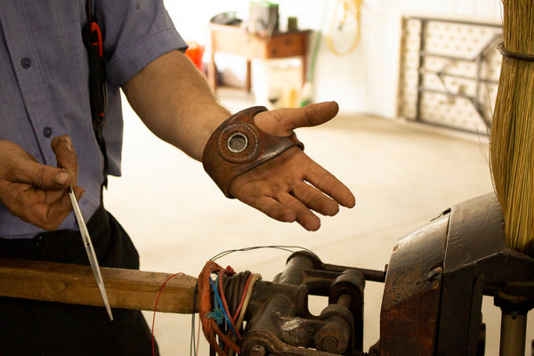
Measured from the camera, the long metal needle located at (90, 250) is one hundred twenty-five centimetres away.
